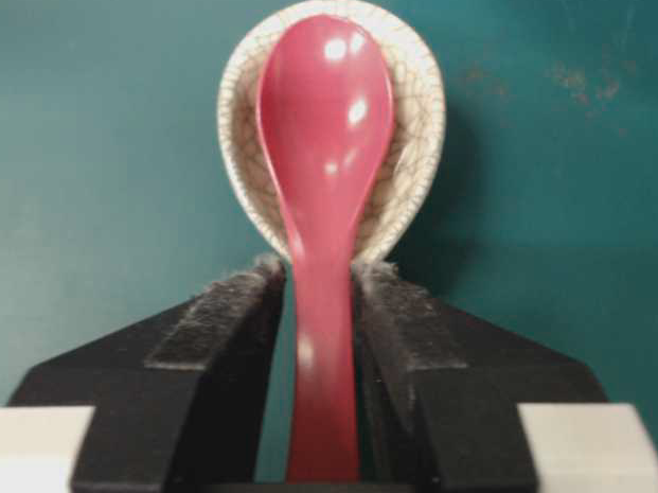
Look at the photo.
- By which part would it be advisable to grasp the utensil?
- By its handle.
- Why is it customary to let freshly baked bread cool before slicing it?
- Cooling allows the crumb to set, so that the bread slices cleanly rather than becoming gummy.
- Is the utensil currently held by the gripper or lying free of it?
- It is positioned between the two jaws of the gripper.
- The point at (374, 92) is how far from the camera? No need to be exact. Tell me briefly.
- It's 20 centimeters away.
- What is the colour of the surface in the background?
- The surface is a dark teal green.
